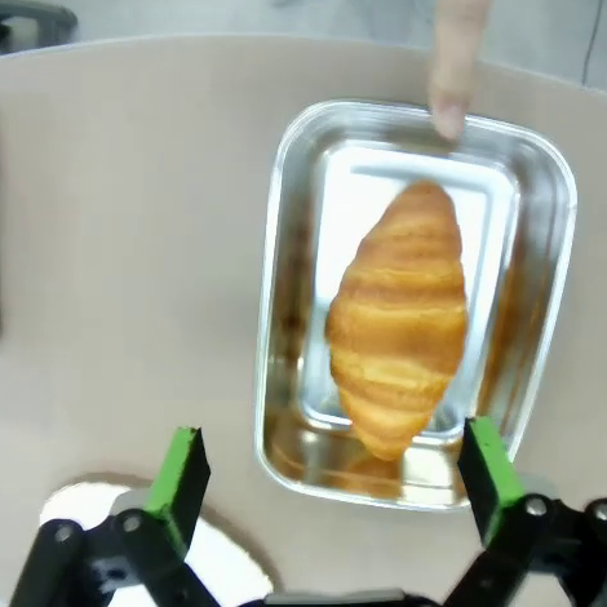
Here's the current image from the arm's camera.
<question>Camera-to-container at (350, 154) range? Tell me briefly.</question>
<answer>9 inches, roughly.</answer>
<question>Does the croissant measure less than 6 inches from side to side? Reply YES or NO.</question>
<answer>YES</answer>
<question>how far away is the croissant from the camera in this shot
Tell me briefly.</question>
<answer>About 8 inches from the camera.</answer>
